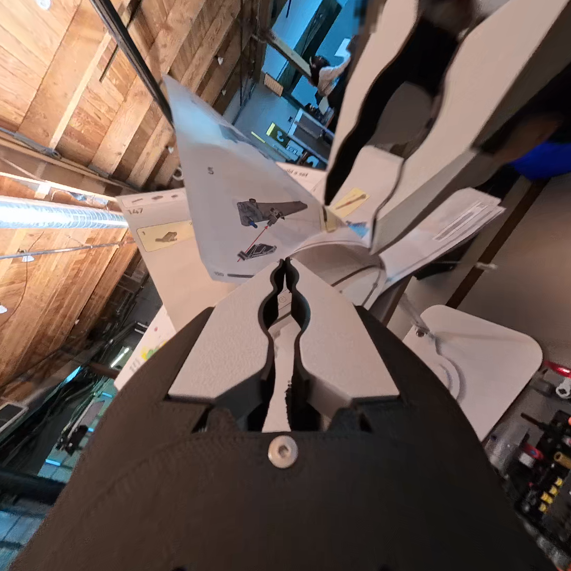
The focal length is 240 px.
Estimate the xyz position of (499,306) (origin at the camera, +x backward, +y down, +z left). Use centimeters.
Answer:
(-31.8, 2.7, -28.5)

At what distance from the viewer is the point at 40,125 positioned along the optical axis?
248.0 centimetres

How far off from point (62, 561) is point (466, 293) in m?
0.46

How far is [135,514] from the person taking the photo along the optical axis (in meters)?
0.04

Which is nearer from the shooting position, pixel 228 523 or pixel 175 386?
pixel 228 523

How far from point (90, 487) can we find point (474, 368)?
1.252 ft

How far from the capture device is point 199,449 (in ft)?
0.16

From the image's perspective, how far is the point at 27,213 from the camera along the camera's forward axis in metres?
2.07

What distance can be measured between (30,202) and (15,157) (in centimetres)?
35.9

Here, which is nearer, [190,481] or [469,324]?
[190,481]

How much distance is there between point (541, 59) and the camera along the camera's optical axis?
7.0cm

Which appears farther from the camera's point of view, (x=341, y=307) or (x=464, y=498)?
(x=341, y=307)

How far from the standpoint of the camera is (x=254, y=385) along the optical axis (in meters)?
0.07

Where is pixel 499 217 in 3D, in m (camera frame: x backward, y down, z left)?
(-0.389, -0.110, -0.347)

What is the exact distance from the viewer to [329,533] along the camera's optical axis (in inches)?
1.55

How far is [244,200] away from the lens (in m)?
0.18

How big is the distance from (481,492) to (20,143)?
11.951 feet
